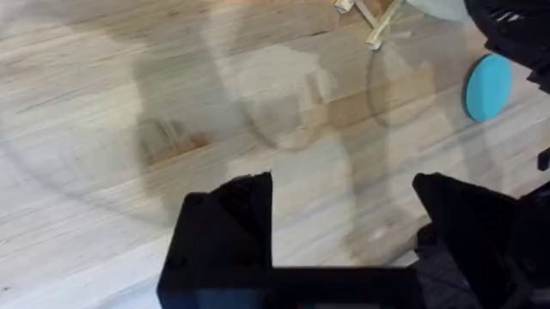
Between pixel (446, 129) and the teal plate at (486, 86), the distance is 0.10 m.
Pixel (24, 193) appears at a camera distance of 0.31 m.
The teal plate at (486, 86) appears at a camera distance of 0.54 m.
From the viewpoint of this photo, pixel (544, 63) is 0.28 m away.
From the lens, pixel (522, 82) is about 0.59 m away.
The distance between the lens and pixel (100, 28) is 0.30 m.
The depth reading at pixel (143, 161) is 0.35 m.
